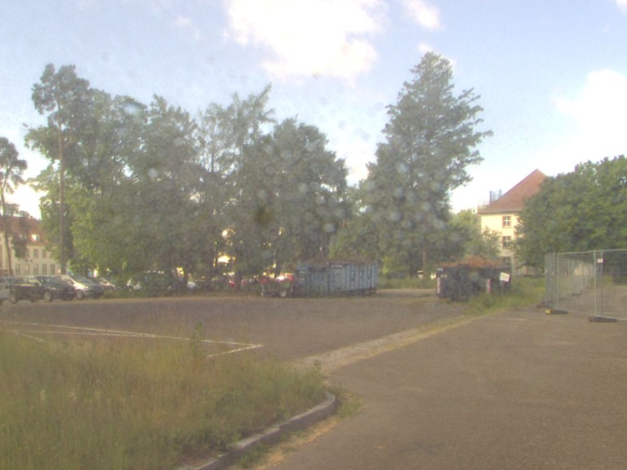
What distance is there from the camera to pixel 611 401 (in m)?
8.31

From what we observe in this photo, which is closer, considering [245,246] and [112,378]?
[112,378]

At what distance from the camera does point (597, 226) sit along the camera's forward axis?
76.6 m

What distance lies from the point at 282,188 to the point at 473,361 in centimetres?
2417

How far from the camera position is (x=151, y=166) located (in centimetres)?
3638

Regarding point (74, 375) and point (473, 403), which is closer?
point (74, 375)

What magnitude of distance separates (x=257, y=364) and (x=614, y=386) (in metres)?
4.82

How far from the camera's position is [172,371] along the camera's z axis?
696 centimetres

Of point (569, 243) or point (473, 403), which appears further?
point (569, 243)

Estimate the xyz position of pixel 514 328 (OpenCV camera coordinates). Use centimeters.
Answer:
(511, 236, 1823)

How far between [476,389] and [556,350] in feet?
16.5

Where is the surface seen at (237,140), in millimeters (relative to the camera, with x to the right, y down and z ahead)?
(-3901, -4550, 33595)

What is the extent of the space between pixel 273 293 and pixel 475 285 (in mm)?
9214

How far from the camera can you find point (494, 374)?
408 inches

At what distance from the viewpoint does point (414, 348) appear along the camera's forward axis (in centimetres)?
1354

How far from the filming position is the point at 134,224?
32021 millimetres

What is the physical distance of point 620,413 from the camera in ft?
24.9

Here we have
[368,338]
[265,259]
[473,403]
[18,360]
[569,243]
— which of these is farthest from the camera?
[569,243]

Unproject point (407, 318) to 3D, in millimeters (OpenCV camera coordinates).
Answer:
(2896, 2554, 21739)

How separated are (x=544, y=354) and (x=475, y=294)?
18490 millimetres

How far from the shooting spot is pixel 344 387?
28.4 feet

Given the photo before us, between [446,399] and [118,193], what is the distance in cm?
2855

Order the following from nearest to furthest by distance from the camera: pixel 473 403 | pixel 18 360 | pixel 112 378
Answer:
pixel 112 378
pixel 18 360
pixel 473 403
